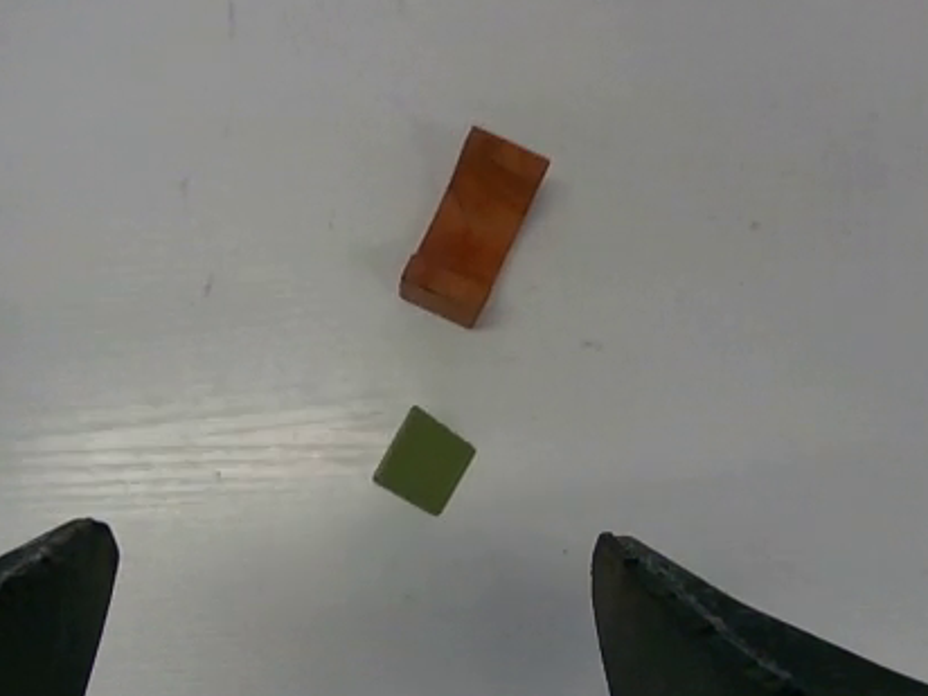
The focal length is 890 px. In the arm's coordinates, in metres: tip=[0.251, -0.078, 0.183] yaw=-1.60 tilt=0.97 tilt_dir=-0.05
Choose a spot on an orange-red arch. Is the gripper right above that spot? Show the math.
Orange-red arch: at (478, 226)
Where the gripper would land: (352, 539)
Error right in the image ~ 0.044 m
Error up in the image ~ 0.110 m
Image right, in the arm's axes = (cos(yaw), sin(yaw)) = (cos(-1.60), sin(-1.60)) = (-0.029, -1.000)
Image up, in the arm's axes = (-sin(yaw), cos(yaw)) = (1.000, -0.029)
Move = error right * image right + error up * image up = 0.044 * (-0.029, -1.000) + 0.110 * (1.000, -0.029) = (0.109, -0.047) m
Target = tip + move = (0.251, -0.078) + (0.109, -0.047) = (0.360, -0.125) m
Distance to move = sqrt(0.109**2 + (-0.047)**2) = 0.119 m
Lined up (within 0.02 m)? 0.119 >= 0.02, so no
